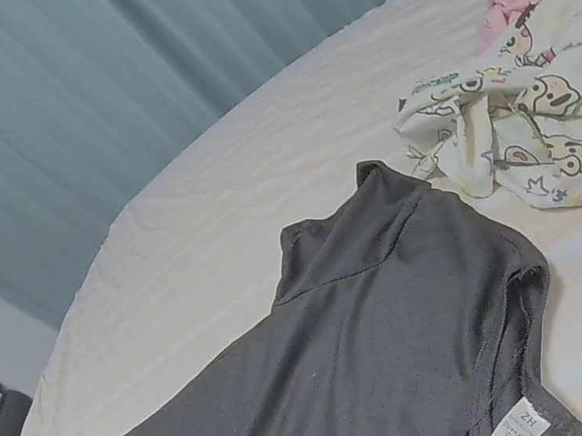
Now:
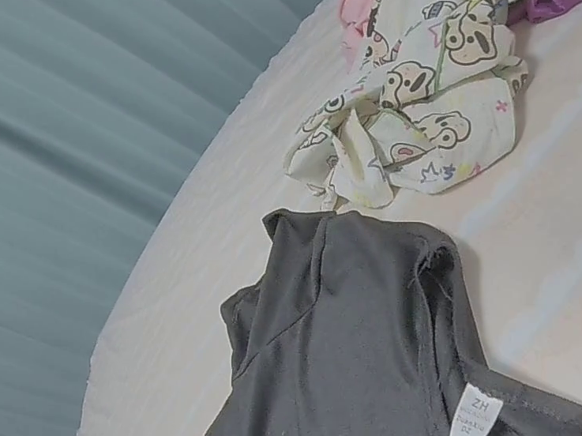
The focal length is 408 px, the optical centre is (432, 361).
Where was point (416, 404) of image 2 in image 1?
[463, 395]
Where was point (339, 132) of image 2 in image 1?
[465, 112]
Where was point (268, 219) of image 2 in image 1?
[362, 166]
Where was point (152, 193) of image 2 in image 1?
[222, 83]
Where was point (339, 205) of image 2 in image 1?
[434, 178]
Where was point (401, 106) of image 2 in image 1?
[535, 114]
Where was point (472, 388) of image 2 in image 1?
[526, 402]
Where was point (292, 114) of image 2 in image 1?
[401, 63]
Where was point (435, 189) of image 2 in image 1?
[539, 203]
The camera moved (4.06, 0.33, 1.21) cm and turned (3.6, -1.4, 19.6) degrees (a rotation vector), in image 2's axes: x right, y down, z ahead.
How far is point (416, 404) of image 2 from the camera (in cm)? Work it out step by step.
In image 1: (463, 395)
Lens distortion: small
With the camera's turn undone = (463, 395) rotated by (-3.6, 1.4, -19.6) degrees = (487, 406)
Shift in x = 487 - 416 = 71 px
Pixels from centre = 487 - 432 = 55 px
Depth = (focal length * move right - pixels from centre * move ahead) / shift = (408 * 4.06 - 55 * 1.21) / 71 = (1656.48 - 66.55) / 71 = 1589.93 / 71 = 22.4 cm
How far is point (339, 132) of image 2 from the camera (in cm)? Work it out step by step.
In image 1: (465, 112)
Lens distortion: too large to triangulate
Depth by eye ~ 28.3 cm
